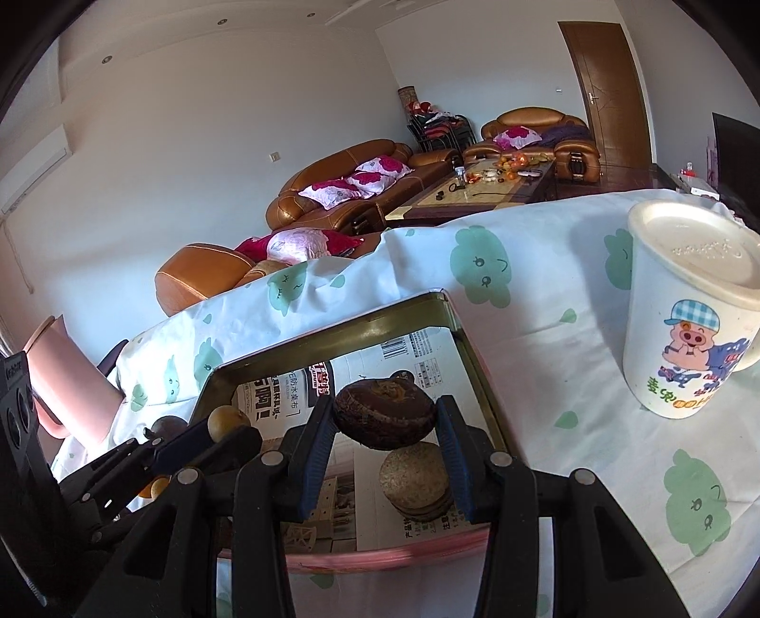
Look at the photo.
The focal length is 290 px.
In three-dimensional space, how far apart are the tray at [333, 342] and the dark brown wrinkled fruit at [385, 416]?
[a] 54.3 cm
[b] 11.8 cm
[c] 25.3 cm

[b] 11.8 cm

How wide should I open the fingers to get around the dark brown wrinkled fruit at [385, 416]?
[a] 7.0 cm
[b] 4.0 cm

[b] 4.0 cm

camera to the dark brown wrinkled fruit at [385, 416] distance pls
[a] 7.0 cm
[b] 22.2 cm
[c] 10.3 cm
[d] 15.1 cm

[c] 10.3 cm

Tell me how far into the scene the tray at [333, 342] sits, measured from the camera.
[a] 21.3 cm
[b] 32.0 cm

[a] 21.3 cm

